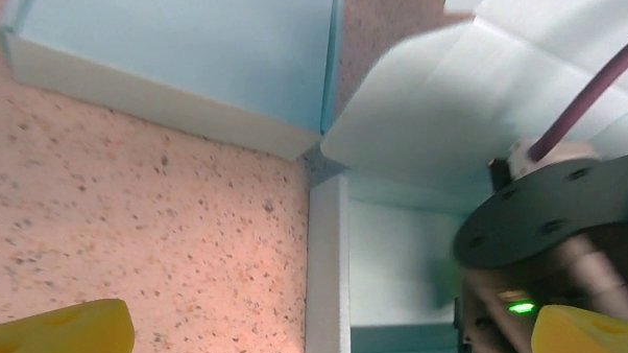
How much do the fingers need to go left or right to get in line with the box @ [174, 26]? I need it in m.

left 0.077 m

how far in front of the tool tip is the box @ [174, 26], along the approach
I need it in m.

0.137 m

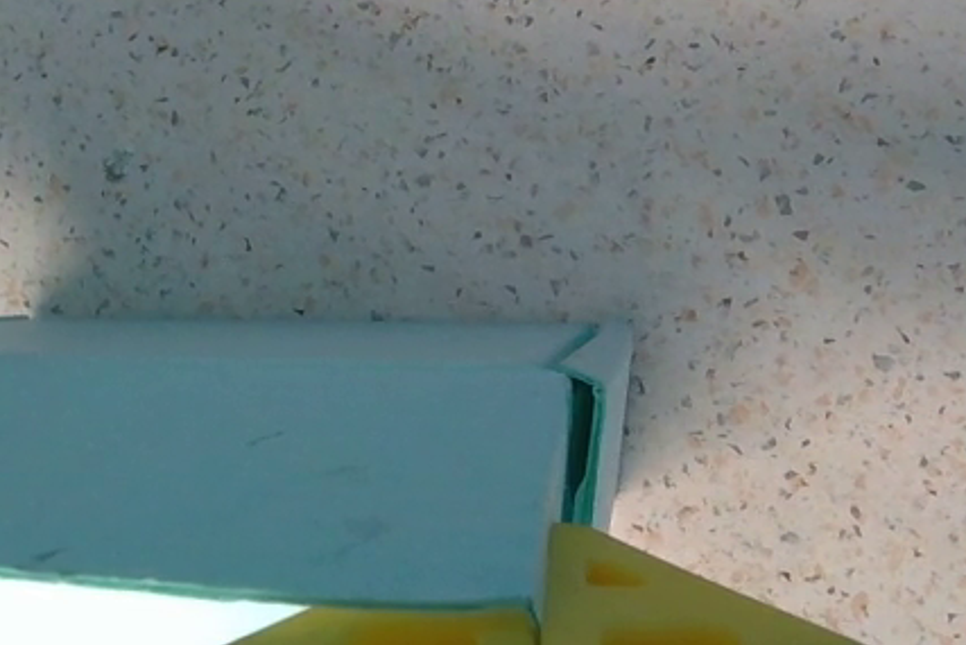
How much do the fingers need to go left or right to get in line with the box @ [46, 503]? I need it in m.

left 0.046 m

